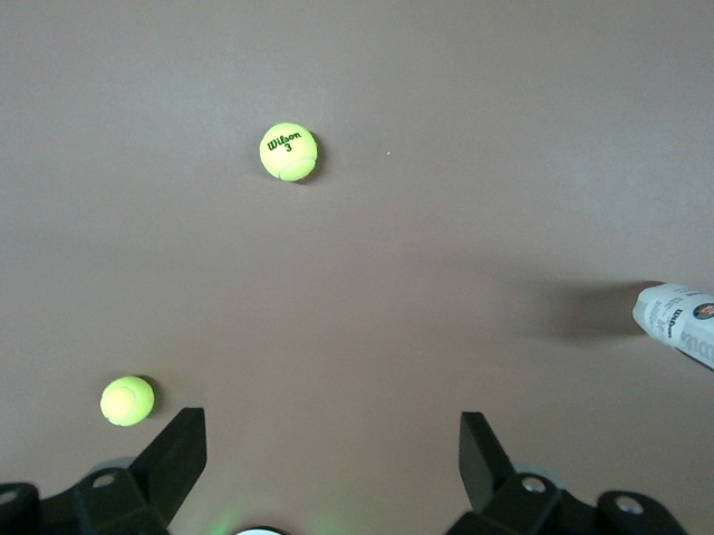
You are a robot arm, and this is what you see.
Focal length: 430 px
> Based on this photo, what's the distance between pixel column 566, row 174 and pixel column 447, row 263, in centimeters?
18.6
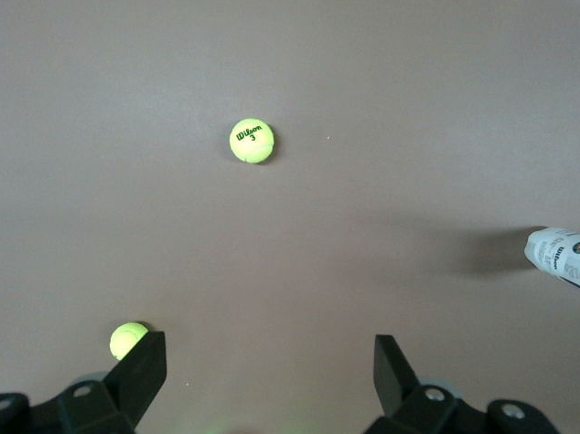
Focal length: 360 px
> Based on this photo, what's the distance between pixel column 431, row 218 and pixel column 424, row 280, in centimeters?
10.9
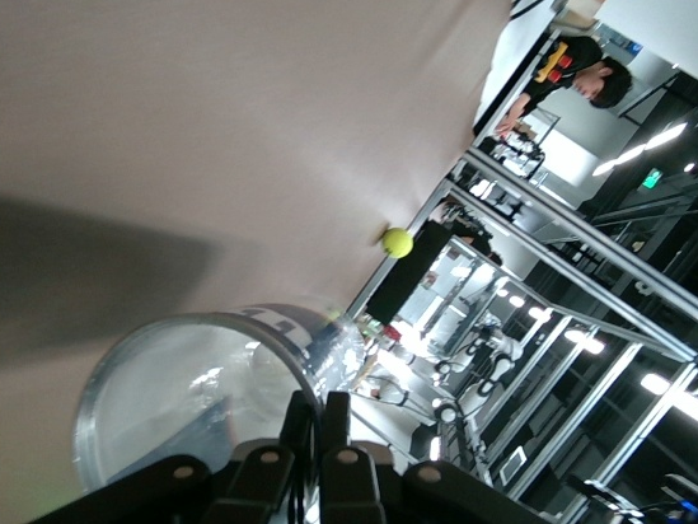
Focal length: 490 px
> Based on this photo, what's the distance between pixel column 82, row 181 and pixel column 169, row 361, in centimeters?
7.4
